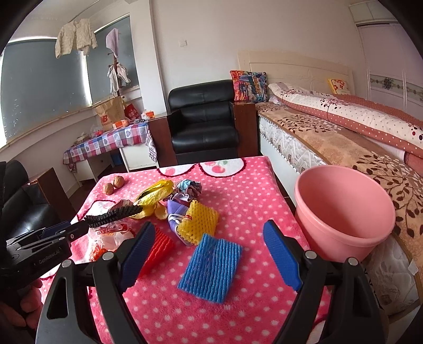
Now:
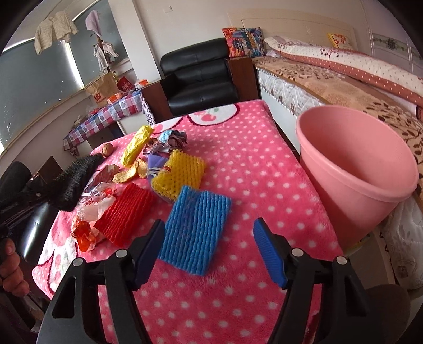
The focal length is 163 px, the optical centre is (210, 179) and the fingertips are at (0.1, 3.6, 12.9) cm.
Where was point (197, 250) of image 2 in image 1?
[216, 284]
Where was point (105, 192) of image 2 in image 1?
[121, 226]
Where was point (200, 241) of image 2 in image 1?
[218, 278]
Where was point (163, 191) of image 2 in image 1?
[187, 236]
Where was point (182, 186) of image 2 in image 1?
[202, 233]
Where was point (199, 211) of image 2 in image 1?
[216, 254]
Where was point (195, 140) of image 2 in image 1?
[206, 191]
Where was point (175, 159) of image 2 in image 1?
[194, 208]
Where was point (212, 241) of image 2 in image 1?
[229, 278]
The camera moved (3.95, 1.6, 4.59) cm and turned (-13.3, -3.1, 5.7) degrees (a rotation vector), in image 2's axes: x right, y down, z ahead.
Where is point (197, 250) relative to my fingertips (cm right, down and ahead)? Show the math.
In image 1: (216, 284)
Lens distortion: too large to triangulate
Depth ≈ 14.2 cm
Right of the camera ≈ -1.2 cm
Down from the camera ≈ 6.6 cm
From the fingertips = (right, down, depth) - fingertips = (-1.2, 6.6, 14.2) - (0.1, 3.6, 12.9) = (-1.3, 3.0, 1.3) cm
Would the fingertips close on that exact spot? no
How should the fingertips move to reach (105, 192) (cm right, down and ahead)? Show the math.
In image 1: (121, 226)
Lens distortion: too large to triangulate
Depth ≈ 22.0 cm
Right of the camera ≈ -16.7 cm
Down from the camera ≈ 2.1 cm
From the fingertips = (right, down, depth) - fingertips = (-16.7, 2.1, 22.0) - (0.1, 3.6, 12.9) = (-16.8, -1.5, 9.1) cm
Would the fingertips close on that exact spot? no
